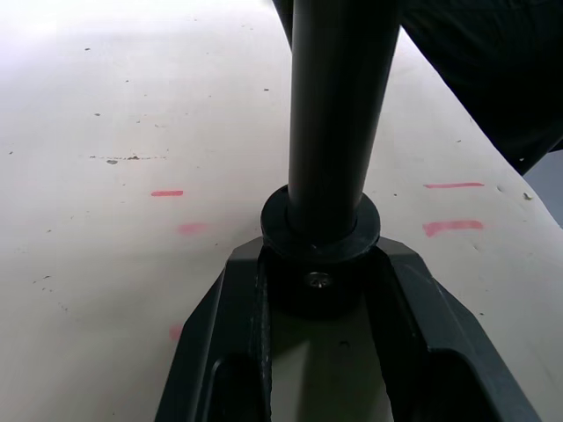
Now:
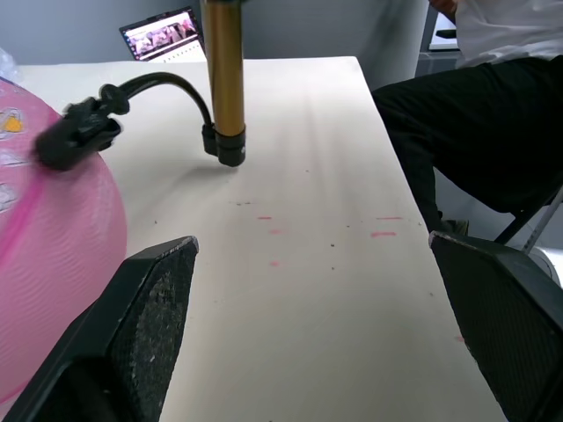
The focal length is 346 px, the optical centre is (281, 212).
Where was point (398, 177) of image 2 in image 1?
[444, 100]
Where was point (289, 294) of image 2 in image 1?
out of view
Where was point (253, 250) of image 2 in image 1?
[137, 284]
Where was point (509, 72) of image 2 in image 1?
out of view
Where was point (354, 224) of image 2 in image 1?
[382, 202]
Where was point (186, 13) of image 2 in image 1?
out of view
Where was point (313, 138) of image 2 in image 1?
[279, 37]
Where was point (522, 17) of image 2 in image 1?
out of view
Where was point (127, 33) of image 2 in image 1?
out of view
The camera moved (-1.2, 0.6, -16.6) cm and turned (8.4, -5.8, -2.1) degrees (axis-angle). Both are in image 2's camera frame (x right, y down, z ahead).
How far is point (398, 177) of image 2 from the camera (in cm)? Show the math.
In image 1: (444, 100)
Lens distortion: small
With the camera's turn undone = (444, 100) rotated by (-8.4, 5.8, 2.1) degrees = (486, 156)
Disparity in x = 486 − 398 = 88 px
Pixels from centre = 486 − 281 = 205 px
Depth = (focal length × move right − pixels from centre × move ahead) / disparity = (346 × (-1.2) − 205 × (-16.6)) / 88 = (-415.2 − (-3403)) / 88 = 2987.8 / 88 = 34.0 cm
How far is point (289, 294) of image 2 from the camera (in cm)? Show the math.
In image 1: out of view, so can't triangulate
Depth ≈ 23.2 cm
